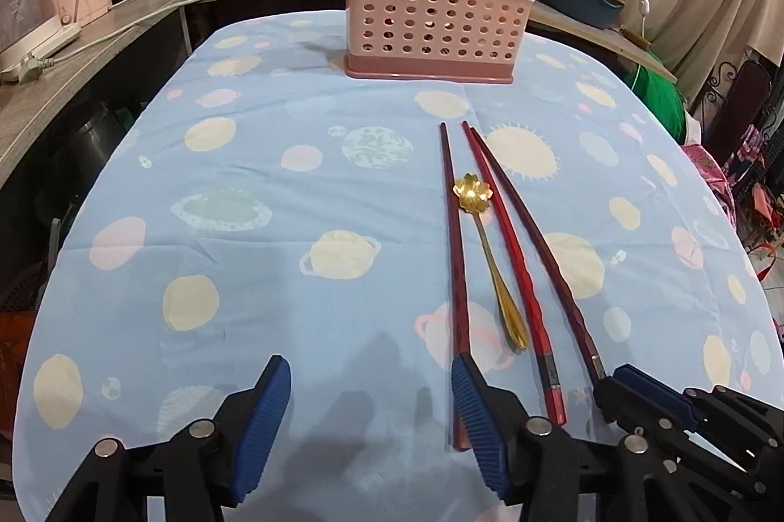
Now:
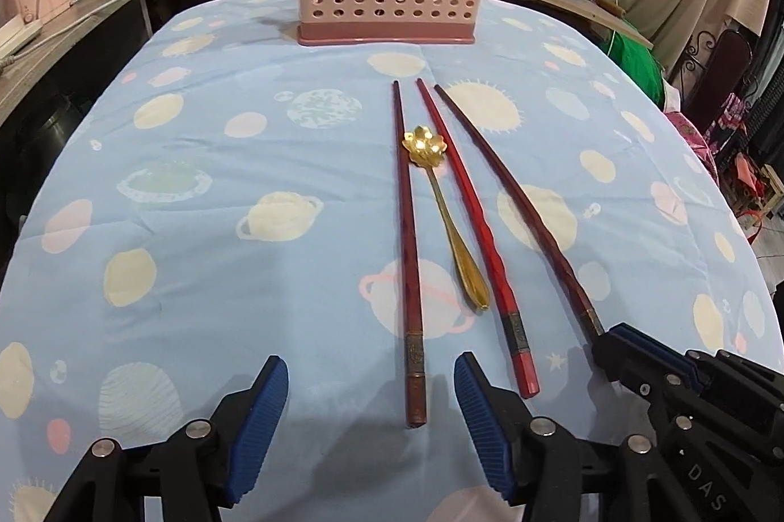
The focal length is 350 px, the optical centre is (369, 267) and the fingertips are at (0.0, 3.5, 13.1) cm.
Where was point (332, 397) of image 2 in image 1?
[389, 423]
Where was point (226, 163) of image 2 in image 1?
[283, 196]
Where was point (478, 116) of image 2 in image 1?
[519, 162]
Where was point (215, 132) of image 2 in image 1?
[271, 163]
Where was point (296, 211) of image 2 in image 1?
[356, 251]
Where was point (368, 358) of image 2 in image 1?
[420, 389]
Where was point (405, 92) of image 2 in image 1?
[452, 136]
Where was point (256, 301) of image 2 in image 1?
[319, 336]
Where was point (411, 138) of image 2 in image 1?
[461, 185]
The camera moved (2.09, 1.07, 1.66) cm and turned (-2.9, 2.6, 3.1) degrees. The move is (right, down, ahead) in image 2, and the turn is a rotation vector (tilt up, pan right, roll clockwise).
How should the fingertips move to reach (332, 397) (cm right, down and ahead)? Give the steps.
In image 1: (389, 423)
Lens distortion: too large to triangulate
Estimated depth: about 13.4 cm
Right of the camera: about -1.5 cm
Down from the camera: about 5.3 cm
Offset = (right, down, depth) - fingertips = (-1.5, 5.3, 13.4) - (0.0, 3.5, 13.1) = (-1.5, 1.8, 0.3) cm
Between the fingers? no
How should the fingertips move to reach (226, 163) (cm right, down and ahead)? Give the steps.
In image 1: (283, 196)
Lens distortion: too large to triangulate
Estimated depth: about 19.5 cm
Right of the camera: about -8.8 cm
Down from the camera: about -6.4 cm
Offset = (right, down, depth) - fingertips = (-8.8, -6.4, 19.5) - (0.0, 3.5, 13.1) = (-8.8, -9.9, 6.4) cm
Between the fingers? no
